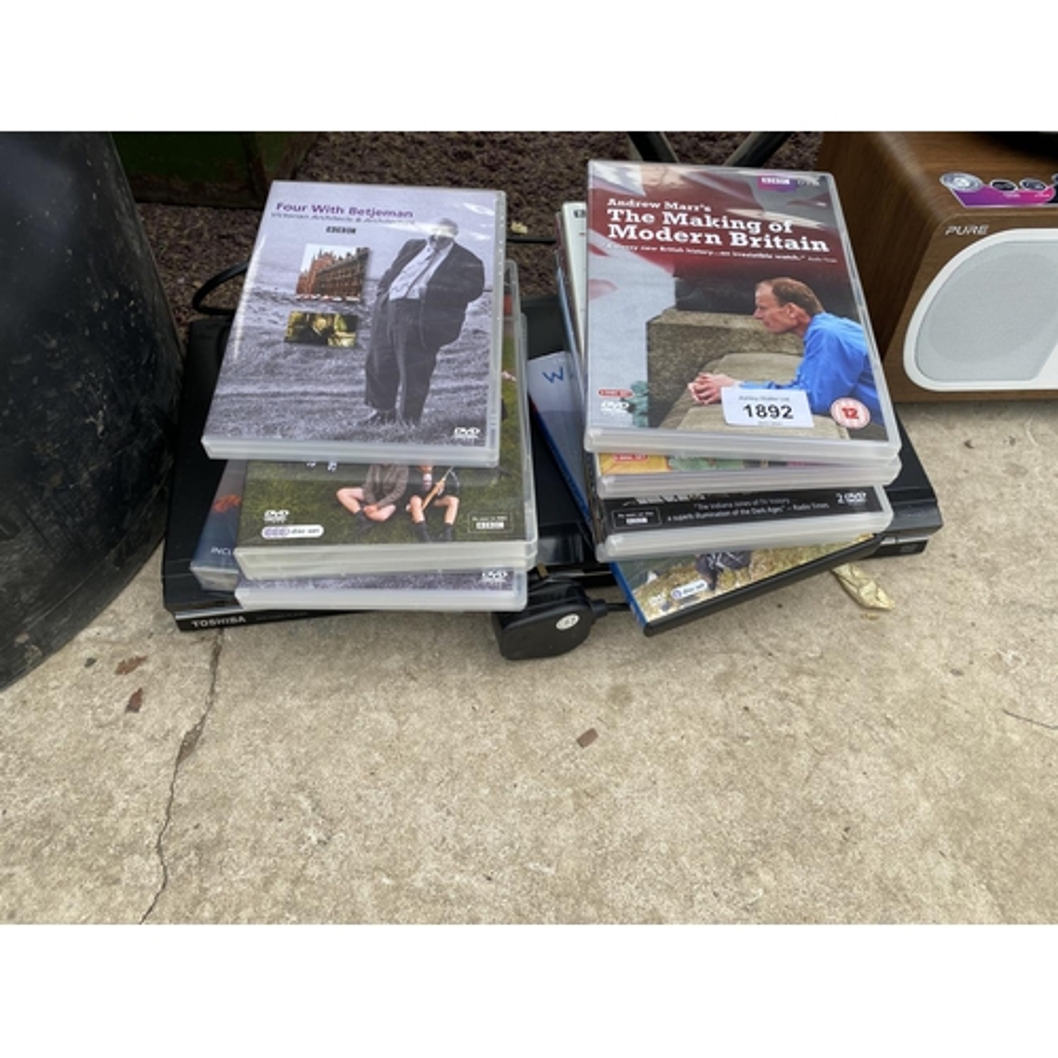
width of the four with betjeman dvd case located at (367, 329) in scene: 6.1 inches
